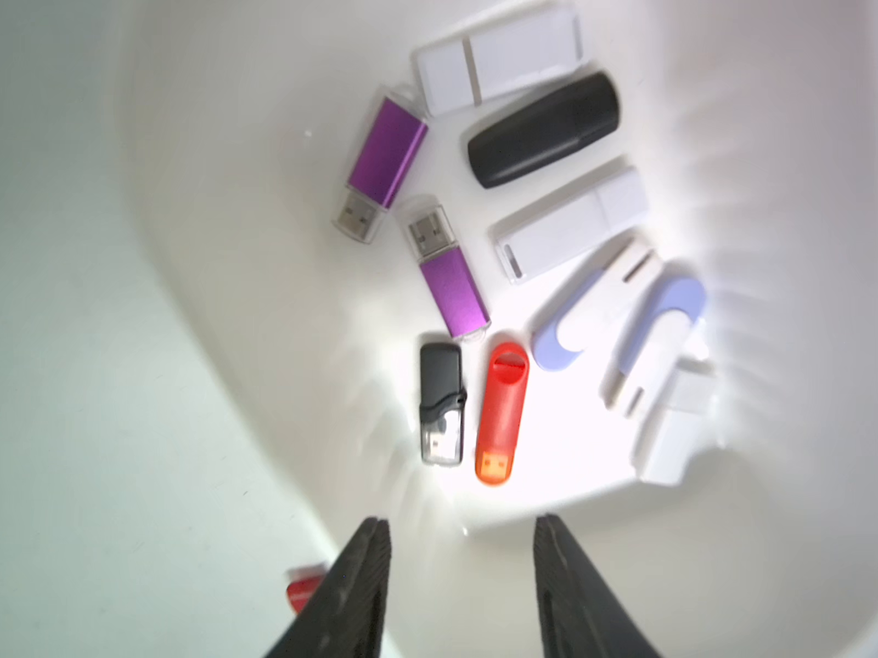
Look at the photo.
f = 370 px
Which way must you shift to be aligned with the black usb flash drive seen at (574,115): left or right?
Right.
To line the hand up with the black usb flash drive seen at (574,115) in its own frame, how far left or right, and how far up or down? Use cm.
The alignment correction needed for the black usb flash drive seen at (574,115) in the gripper's own frame is 3.6 centimetres right and 9.1 centimetres up.
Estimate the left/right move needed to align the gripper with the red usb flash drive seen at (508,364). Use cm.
That's 1.8 centimetres right.
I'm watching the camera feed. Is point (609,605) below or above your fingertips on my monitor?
Point (609,605) appears below the fingertips in the image.
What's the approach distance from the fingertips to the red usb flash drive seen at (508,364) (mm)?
The red usb flash drive seen at (508,364) is 71 millimetres ahead.
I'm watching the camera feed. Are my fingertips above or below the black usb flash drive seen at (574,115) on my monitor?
The fingertips appear below the black usb flash drive seen at (574,115) in the shot.
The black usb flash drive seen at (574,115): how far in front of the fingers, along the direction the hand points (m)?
Something like 0.078 metres.
